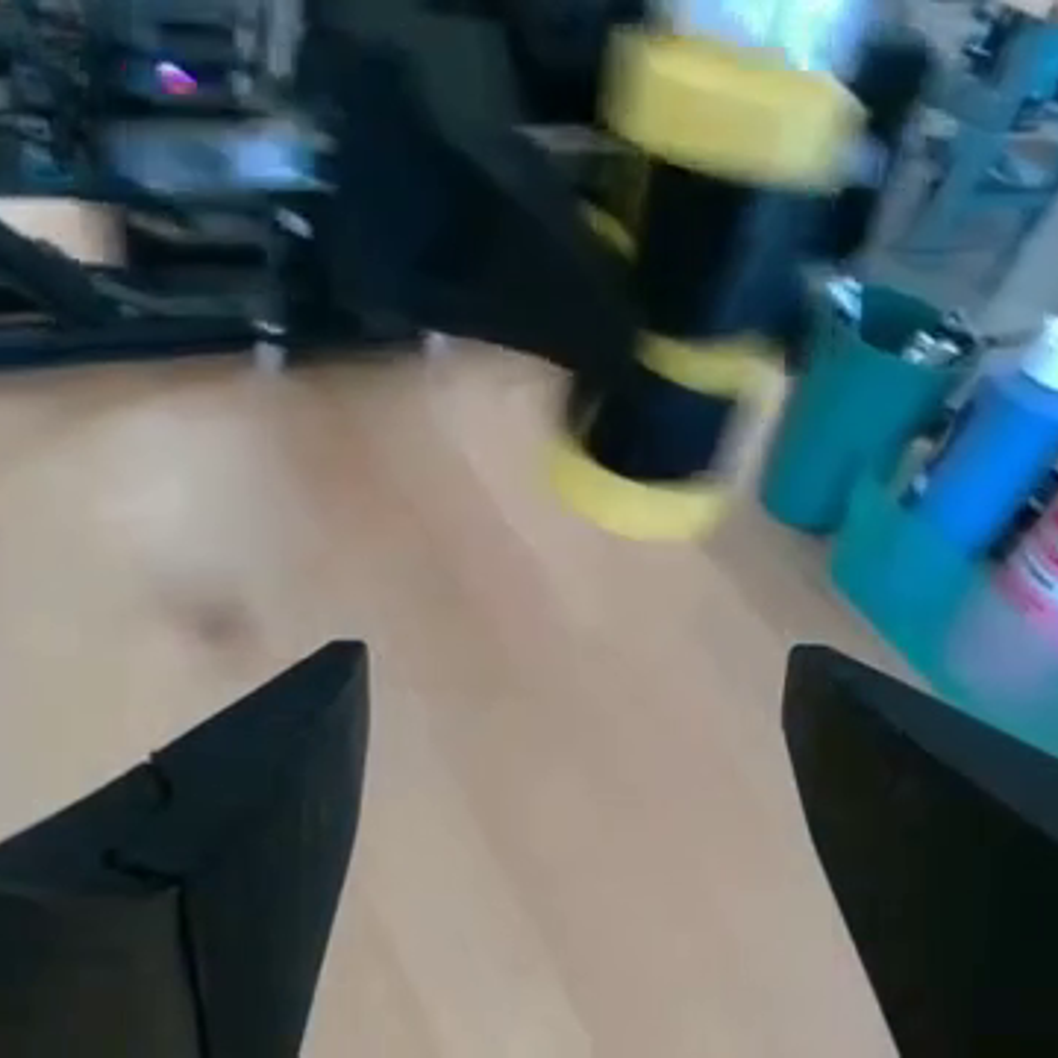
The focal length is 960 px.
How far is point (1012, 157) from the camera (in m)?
3.518
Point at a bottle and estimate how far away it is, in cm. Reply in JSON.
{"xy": [1027, 409], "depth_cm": 41.6}
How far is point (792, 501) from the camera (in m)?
0.531
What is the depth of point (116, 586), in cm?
40.4
